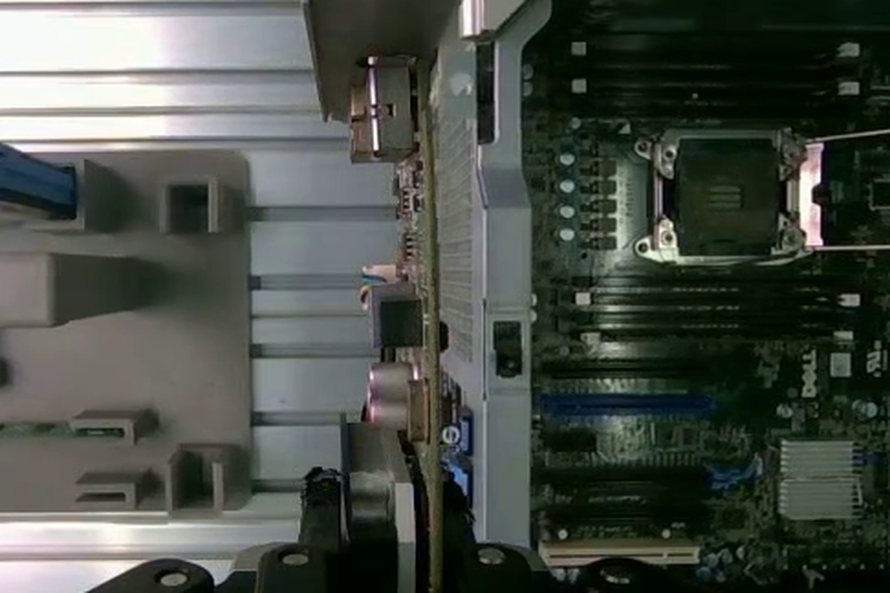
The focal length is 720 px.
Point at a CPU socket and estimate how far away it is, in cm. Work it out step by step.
Pixel: (724, 202)
Edges: (652, 196), (797, 196)
Span in the image = 797 - 652 = 145 px
Physical span: about 8.1 cm
Distance from the camera = focal length * physical span / span in the image = 720 * 8.1 / 145 = 40.2 cm
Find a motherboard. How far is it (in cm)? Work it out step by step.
Pixel: (737, 359)
Edges: (729, 35), (729, 579)
Span in the image = 579 - 35 = 544 px
Physical span: about 30.5 cm
Distance from the camera = focal length * physical span / span in the image = 720 * 30.5 / 544 = 40.4 cm
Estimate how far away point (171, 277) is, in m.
0.413
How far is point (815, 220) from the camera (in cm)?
38.8
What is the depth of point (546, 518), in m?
0.402
